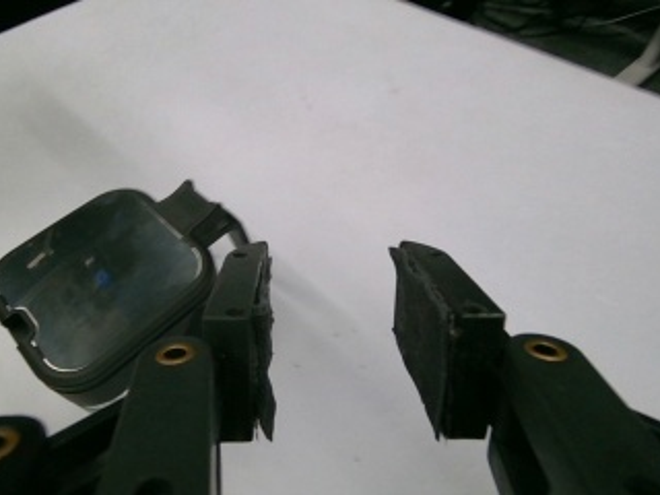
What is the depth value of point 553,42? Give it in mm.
1623 millimeters
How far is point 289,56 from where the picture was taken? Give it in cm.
40.3 centimeters
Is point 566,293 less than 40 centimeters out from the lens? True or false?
true
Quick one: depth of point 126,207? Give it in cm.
18.3 centimeters
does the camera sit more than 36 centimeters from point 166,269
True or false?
false
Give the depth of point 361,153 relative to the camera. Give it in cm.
32.8 centimeters
